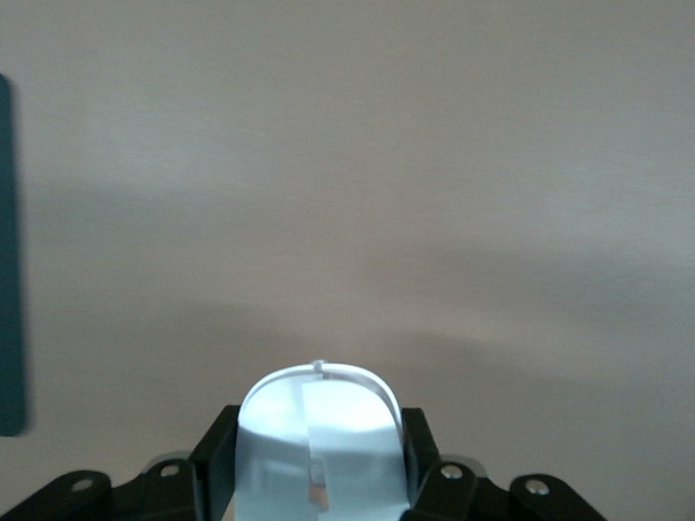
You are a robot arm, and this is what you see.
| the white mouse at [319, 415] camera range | 5.2 inches. |
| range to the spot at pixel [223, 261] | 9.8 inches. |
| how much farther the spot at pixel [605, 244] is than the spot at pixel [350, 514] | 4.3 inches. |
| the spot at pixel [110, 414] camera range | 10.3 inches. |
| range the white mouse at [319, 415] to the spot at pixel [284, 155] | 6.0 inches. |
